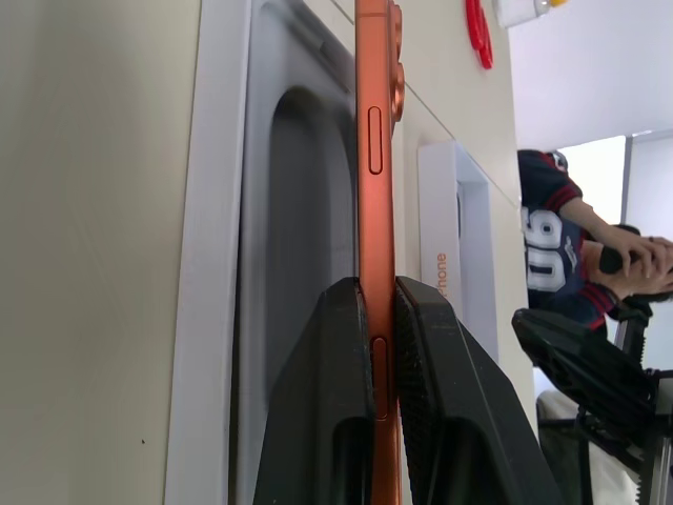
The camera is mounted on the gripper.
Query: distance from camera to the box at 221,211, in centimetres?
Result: The depth is 11 centimetres.
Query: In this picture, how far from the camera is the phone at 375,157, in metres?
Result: Its depth is about 0.10 metres.
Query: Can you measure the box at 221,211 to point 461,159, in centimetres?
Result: Straight line: 23 centimetres.
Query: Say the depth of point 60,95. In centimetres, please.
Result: Looks like 9 centimetres.
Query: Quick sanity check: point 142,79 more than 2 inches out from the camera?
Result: Yes
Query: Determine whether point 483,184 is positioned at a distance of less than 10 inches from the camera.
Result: No
